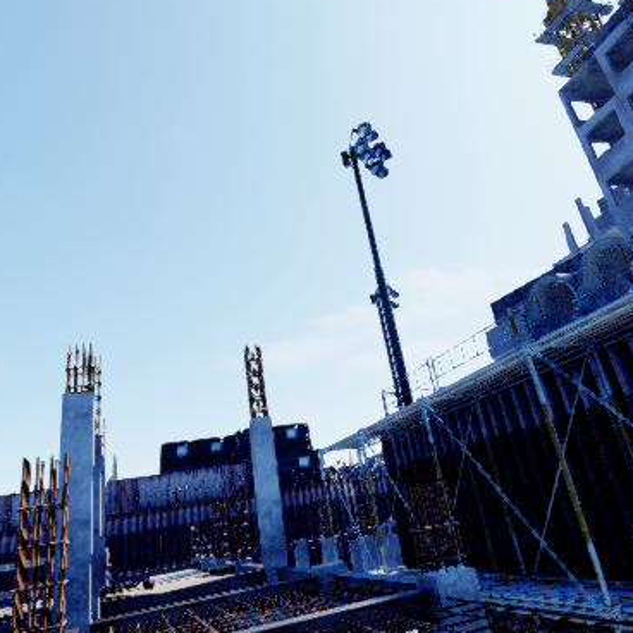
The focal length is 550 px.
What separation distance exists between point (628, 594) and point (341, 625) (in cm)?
507

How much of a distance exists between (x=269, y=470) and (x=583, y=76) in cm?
3844

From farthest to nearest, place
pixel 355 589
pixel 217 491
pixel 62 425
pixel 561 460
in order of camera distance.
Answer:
pixel 217 491 → pixel 62 425 → pixel 355 589 → pixel 561 460

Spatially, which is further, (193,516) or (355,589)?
(193,516)

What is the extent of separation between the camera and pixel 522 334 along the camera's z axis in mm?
17091

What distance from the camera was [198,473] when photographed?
42825 mm

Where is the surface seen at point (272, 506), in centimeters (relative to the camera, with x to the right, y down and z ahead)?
(-128, 546, 1711)

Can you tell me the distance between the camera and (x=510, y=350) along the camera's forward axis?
17740 mm

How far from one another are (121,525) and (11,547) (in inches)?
249

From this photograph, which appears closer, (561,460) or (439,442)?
(561,460)

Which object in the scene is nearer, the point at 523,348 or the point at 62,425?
the point at 523,348

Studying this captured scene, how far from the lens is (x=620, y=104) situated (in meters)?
36.0

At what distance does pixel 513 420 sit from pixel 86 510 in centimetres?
916

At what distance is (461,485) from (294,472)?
103ft

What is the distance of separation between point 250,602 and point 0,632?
758cm

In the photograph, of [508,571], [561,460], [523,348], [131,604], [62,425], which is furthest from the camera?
[131,604]

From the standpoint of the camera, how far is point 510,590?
37.8 feet

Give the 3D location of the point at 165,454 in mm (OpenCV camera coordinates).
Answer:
(-12395, 11027, 47316)

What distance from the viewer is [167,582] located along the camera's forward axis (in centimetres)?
1777

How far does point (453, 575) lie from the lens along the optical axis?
7.73 m

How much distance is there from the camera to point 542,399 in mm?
9472

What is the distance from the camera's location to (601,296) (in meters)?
11.3

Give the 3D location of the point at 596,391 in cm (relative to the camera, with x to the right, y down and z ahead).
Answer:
(529, 133, 1062)
